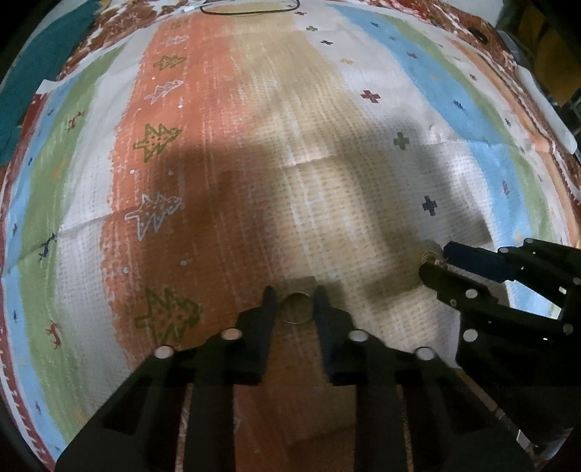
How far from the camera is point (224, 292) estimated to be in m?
0.117

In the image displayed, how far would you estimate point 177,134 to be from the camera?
0.141 meters

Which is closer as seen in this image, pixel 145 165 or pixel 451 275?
pixel 451 275

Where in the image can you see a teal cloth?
(32, 73)

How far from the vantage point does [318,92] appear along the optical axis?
0.534 feet

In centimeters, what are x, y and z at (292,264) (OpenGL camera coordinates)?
(-0.1, -1.4, -12.7)

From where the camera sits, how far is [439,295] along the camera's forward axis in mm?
108

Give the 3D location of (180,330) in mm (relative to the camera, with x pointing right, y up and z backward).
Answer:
(-64, -51, -106)

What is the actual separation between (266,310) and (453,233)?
146 mm

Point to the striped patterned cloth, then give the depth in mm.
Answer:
(254, 145), 145 mm

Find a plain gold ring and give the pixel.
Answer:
[297,308]

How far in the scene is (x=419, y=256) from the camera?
0.134 metres

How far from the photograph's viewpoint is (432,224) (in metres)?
0.140

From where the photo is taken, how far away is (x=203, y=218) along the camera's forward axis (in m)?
0.127

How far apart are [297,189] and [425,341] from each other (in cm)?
13.4

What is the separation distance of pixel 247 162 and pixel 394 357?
13.7cm

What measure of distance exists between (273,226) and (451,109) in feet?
0.818

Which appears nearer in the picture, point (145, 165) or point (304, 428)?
point (304, 428)

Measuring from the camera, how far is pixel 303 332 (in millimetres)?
117
